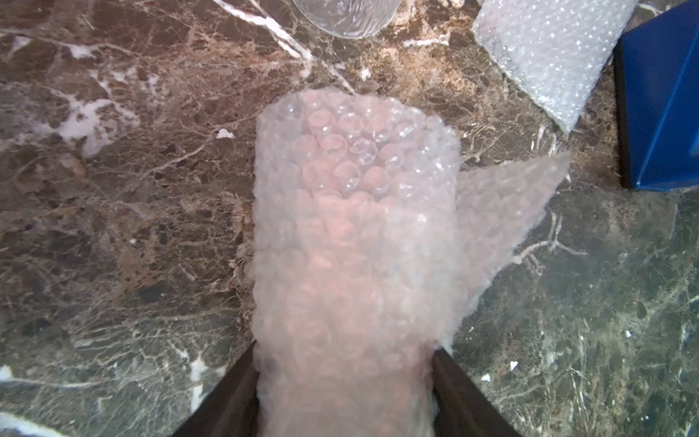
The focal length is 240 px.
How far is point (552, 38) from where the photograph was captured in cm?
21.5

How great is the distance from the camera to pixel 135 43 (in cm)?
13.2

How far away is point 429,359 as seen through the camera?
0.273ft

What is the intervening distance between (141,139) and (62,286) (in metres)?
0.08

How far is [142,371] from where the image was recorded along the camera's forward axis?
12.4cm

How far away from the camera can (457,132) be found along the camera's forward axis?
19.2 cm

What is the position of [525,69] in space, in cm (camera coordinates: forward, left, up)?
(21.0, -15.7, 11.5)

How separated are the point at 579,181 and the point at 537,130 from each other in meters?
0.07

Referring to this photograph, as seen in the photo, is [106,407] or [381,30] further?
[381,30]

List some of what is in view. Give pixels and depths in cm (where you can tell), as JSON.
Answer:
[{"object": "table", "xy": [114, 188], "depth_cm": 12.6}, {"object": "glass vase", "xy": [340, 15]}]

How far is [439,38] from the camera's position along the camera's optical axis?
19.1 cm

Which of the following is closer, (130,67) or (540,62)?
(130,67)

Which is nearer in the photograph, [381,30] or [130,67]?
[130,67]

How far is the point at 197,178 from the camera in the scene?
137mm

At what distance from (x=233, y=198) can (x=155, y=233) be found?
0.04 m

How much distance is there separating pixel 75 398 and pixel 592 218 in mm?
391

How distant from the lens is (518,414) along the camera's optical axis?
194 mm

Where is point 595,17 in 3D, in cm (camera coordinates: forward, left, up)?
(22.7, -23.4, 16.8)
